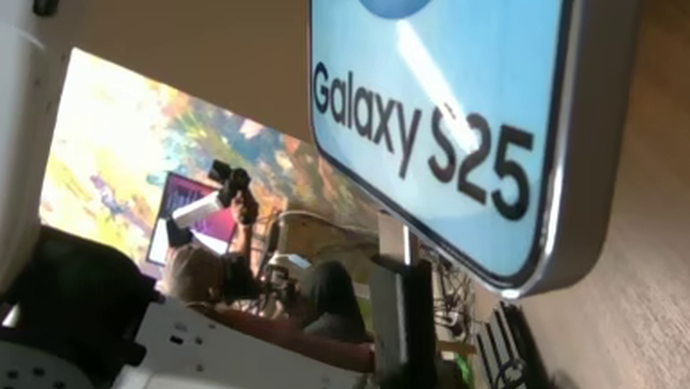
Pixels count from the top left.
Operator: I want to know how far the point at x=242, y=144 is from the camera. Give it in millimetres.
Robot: 2598 mm
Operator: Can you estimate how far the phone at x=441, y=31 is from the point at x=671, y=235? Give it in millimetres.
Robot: 462 mm
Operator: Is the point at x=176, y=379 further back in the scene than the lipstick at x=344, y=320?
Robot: No lipstick in view, so I can't say.
